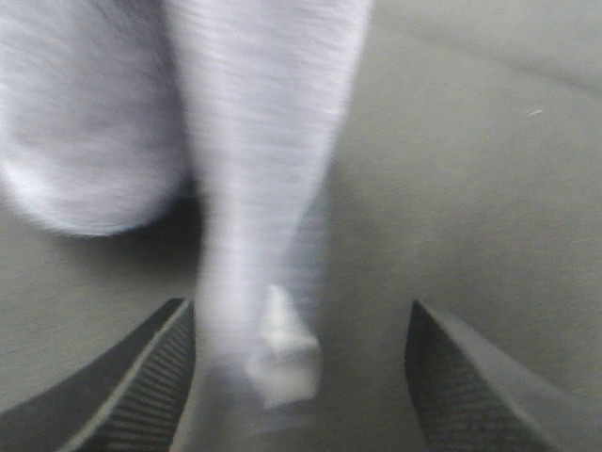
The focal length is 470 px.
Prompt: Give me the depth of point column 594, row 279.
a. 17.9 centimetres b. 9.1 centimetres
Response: a. 17.9 centimetres

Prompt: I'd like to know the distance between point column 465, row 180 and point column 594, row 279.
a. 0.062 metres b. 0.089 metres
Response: a. 0.062 metres

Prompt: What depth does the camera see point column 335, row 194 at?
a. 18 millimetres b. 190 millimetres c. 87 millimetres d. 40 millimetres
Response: b. 190 millimetres

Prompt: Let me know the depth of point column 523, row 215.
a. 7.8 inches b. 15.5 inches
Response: a. 7.8 inches

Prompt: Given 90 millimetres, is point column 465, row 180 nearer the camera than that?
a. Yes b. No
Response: b. No

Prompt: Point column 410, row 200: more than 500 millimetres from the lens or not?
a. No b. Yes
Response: a. No

